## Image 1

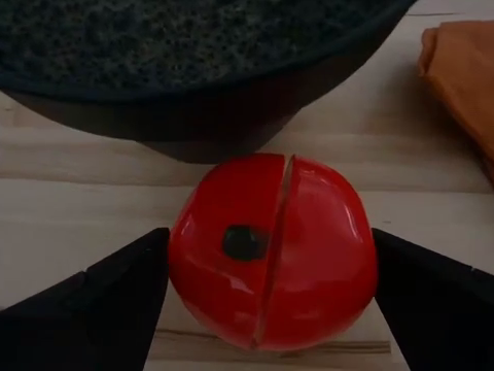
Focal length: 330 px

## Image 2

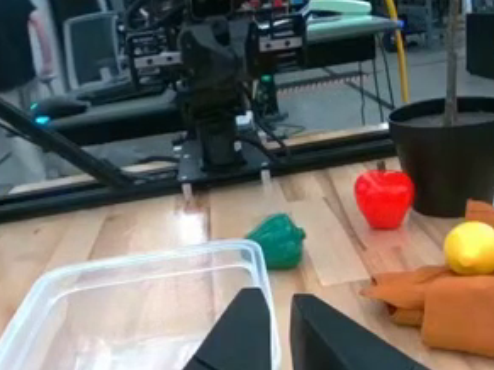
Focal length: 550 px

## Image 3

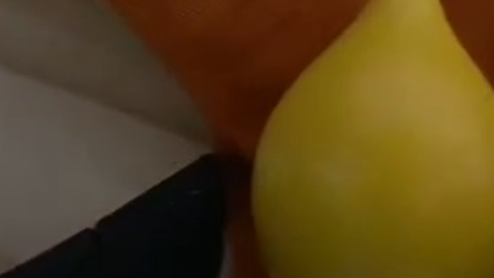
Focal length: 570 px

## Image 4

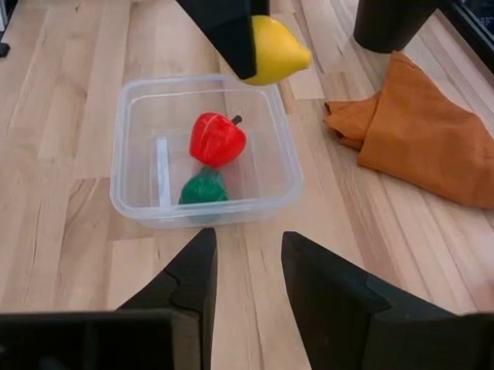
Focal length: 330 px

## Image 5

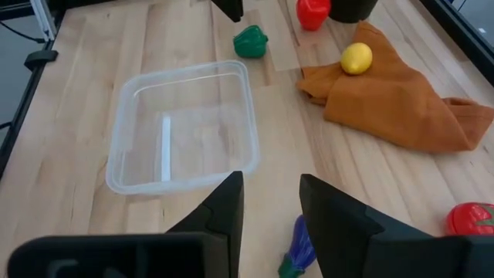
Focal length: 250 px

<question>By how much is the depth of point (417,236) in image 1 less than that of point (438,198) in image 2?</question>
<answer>419 mm</answer>
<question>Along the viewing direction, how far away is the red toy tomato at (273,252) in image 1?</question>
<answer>around 86 mm</answer>
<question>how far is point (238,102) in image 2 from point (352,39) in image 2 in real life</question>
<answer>around 445 mm</answer>
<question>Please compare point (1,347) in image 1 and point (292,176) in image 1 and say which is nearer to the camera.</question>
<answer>point (1,347) in image 1</answer>
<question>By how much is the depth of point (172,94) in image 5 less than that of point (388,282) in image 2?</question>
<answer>69 mm</answer>
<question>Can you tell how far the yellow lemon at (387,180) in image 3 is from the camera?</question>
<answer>around 77 mm</answer>
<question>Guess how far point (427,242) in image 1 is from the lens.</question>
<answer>around 139 mm</answer>
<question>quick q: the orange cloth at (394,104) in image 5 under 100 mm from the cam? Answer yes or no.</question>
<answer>no</answer>
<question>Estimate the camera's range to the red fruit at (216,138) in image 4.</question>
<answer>around 346 mm</answer>
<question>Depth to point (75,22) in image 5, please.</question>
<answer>around 545 mm</answer>
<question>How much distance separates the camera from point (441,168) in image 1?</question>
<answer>around 146 mm</answer>
